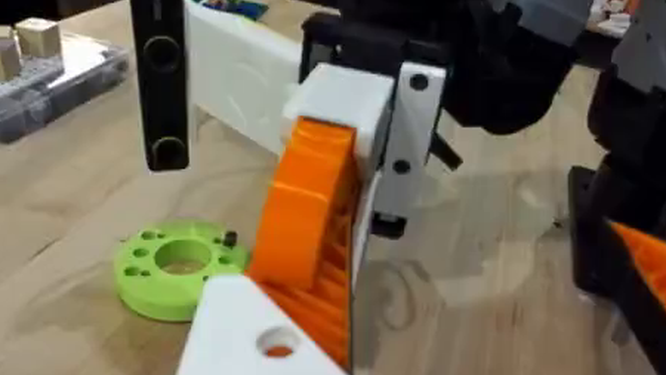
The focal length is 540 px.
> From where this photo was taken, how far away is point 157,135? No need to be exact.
around 33 cm
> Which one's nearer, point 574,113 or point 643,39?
point 643,39
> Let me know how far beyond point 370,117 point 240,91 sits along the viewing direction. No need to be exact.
around 11 cm
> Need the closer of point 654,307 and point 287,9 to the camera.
point 654,307
